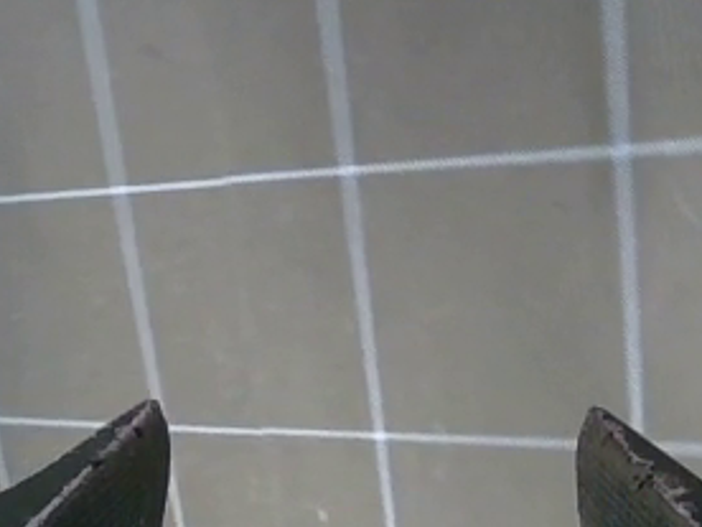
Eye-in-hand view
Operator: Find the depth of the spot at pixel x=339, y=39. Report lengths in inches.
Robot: Roughly 14.8 in from the viewpoint.
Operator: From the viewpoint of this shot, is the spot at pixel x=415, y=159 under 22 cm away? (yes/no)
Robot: no
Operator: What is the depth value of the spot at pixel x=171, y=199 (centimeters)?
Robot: Looks like 42.4 cm.
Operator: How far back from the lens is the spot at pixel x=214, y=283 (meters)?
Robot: 0.425 m or so.
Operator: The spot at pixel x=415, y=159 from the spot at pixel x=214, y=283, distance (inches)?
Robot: My estimate is 4.2 in.
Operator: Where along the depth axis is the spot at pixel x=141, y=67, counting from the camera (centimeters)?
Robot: Close to 41.6 cm.
